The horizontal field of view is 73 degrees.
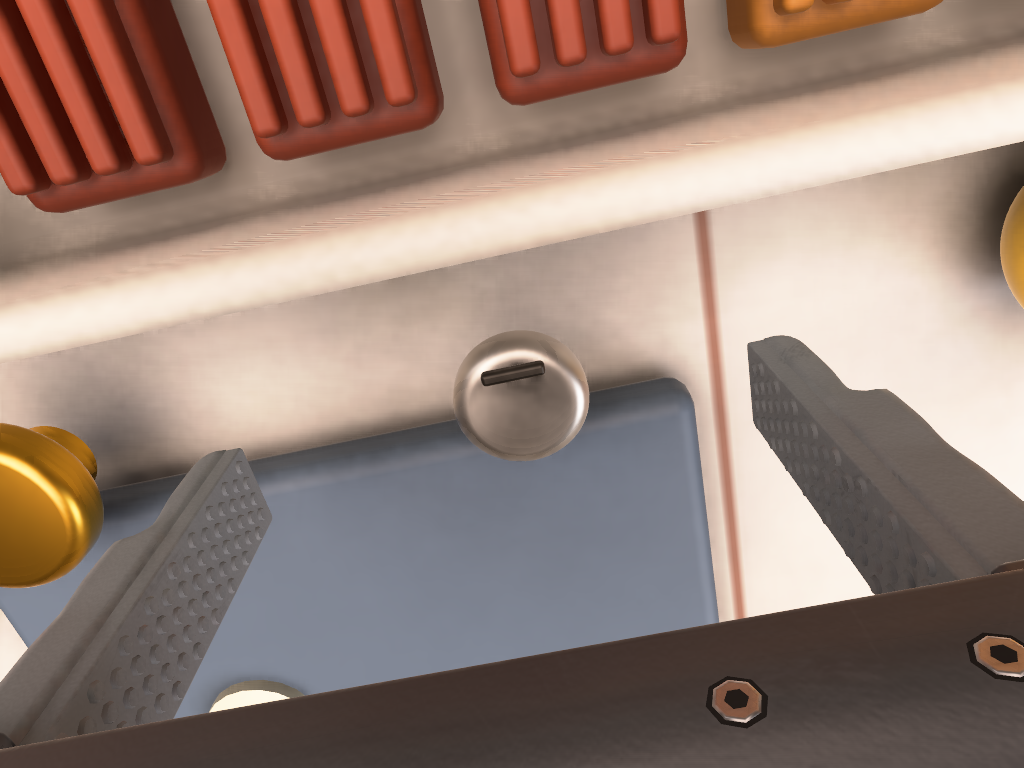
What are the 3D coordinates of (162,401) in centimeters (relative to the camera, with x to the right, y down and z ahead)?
(-10.2, 0.5, 20.2)

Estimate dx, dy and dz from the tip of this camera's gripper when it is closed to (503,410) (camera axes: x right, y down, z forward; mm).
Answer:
(1, -5, 6)

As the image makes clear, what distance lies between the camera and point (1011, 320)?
0.196 metres

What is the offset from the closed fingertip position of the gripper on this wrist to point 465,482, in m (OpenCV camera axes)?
(-0.010, 0.017, 0.042)

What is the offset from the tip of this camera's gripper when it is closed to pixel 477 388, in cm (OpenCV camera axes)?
(-0.5, -1.0, 0.3)

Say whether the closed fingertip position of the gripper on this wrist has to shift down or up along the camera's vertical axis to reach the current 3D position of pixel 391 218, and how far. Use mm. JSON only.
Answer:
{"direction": "up", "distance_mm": 39}

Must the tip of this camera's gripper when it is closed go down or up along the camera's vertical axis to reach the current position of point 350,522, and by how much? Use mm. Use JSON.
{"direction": "down", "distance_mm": 29}

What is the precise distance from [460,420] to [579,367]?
0.030m

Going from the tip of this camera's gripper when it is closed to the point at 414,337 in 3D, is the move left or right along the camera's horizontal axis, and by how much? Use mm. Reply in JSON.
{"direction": "left", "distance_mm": 24}

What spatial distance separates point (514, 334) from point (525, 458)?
0.030 meters

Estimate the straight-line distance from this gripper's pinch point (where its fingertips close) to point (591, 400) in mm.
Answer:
48

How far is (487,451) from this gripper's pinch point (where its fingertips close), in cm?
1.2

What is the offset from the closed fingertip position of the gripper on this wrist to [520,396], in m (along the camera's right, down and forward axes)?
(0.005, -0.008, 0.004)

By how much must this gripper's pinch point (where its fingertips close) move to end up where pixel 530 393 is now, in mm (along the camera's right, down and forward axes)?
(7, -9, 4)

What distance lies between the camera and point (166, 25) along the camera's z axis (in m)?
0.142

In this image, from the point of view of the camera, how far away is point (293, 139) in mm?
142

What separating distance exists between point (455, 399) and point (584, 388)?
0.097ft

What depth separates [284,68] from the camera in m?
0.130

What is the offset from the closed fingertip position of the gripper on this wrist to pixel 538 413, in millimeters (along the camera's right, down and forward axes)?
(9, -4, 6)

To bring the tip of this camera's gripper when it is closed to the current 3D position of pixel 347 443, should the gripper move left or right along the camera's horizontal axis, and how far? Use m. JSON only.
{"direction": "left", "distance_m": 0.045}
